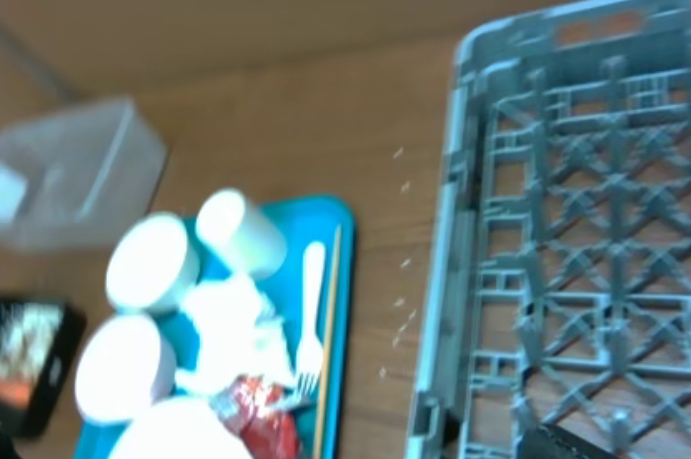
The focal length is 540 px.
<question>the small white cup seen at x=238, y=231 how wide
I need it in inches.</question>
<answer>2.5 inches</answer>
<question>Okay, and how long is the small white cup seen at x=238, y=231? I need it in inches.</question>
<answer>4.0 inches</answer>
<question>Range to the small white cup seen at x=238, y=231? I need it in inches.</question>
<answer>20.8 inches</answer>
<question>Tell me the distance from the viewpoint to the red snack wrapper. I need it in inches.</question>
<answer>18.3 inches</answer>
